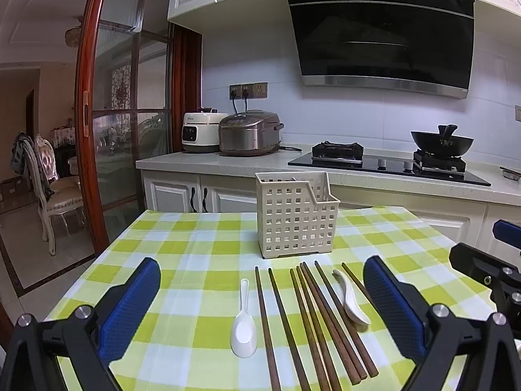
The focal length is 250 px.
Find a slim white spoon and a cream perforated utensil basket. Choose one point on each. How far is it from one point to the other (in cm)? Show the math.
Slim white spoon: at (244, 330), depth ≈ 25.4 cm
Cream perforated utensil basket: at (297, 210), depth ≈ 42.9 cm
Difference across the image ≈ 15.3 cm
Depth difference = 42.9 - 25.4 = 17.5 cm
Straight-line distance = sqrt(difference across the image^2 + depth difference^2) = sqrt(15.3^2 + 17.5^2) = 23.2 cm
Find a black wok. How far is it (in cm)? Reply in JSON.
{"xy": [443, 143], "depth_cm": 73.6}
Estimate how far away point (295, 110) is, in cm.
133.8
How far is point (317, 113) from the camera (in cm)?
129.5
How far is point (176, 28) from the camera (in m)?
1.32
